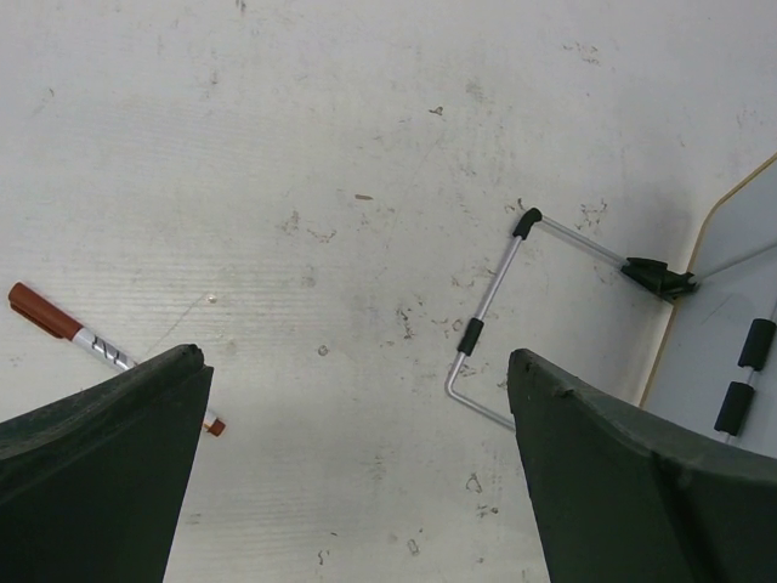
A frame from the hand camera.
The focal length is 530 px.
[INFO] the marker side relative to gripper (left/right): Left
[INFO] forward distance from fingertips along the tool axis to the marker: 9.9 cm
